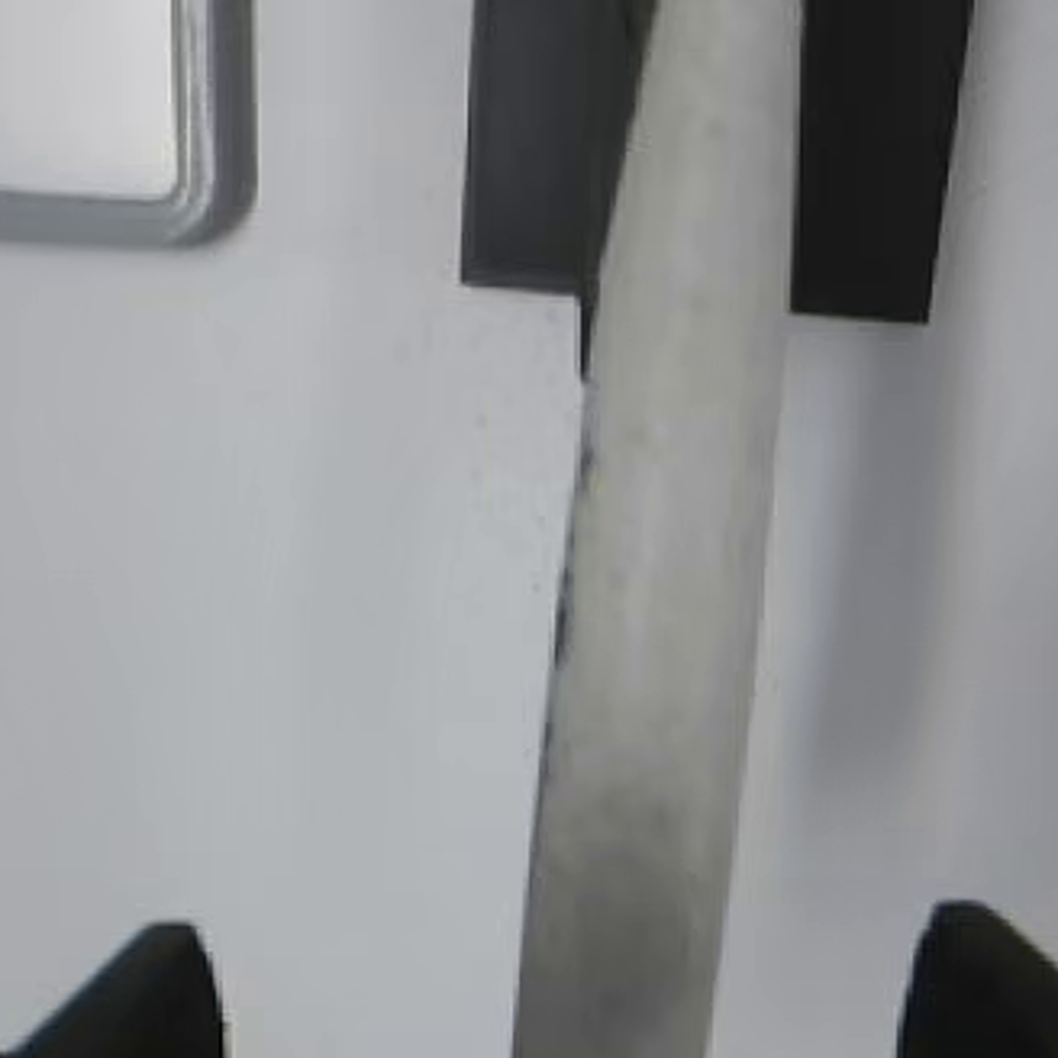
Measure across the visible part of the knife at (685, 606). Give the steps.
True span ≈ 1.8 cm
Edges: (564, 592), (759, 615)
Span in pixels = sqrt((759 - 564)^2 + (615 - 592)^2) = 196 px
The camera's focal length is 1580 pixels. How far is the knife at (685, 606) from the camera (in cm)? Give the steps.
Distance from the camera = focal length * true span / span in pixels = 1580 * 1.8 / 196 = 14.5 cm
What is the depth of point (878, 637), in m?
0.28
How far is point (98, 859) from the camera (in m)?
0.31
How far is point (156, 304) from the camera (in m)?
0.27
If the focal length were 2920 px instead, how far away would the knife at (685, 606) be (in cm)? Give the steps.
Distance from the camera = focal length * true span / span in pixels = 2920 * 1.8 / 196 = 26.8 cm
